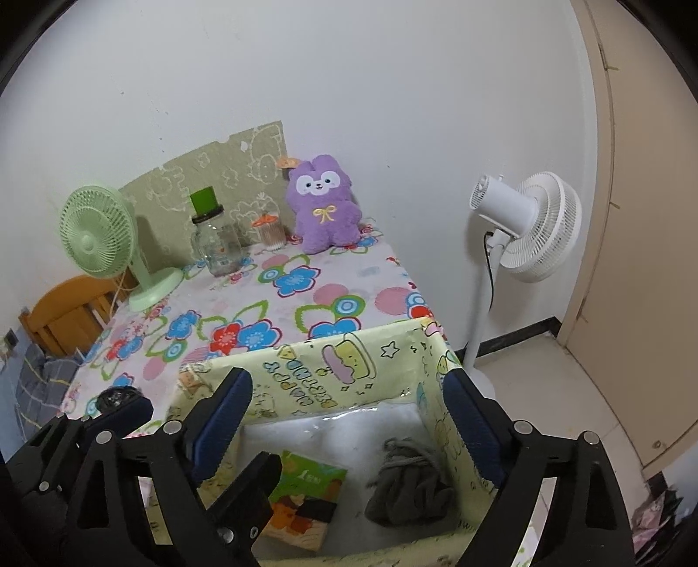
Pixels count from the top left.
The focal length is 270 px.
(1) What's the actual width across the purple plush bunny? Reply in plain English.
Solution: Around 12.1 centimeters across.
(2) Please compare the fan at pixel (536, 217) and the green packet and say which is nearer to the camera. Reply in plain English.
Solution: The green packet is closer.
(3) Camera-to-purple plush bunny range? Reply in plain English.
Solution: Estimated at 49.5 centimeters.
